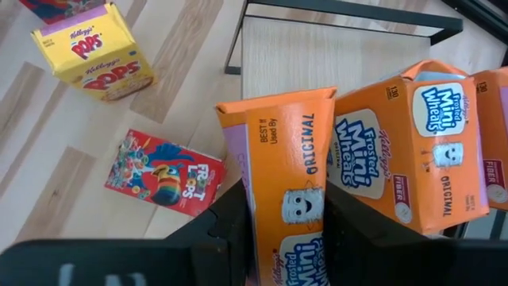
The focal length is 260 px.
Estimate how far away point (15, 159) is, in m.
0.309
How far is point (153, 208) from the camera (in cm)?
33.9
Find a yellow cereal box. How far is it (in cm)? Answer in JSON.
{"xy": [87, 44], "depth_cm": 21.7}
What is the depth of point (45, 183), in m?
0.314
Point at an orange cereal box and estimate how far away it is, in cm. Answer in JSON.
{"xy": [490, 79], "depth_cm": 12.8}
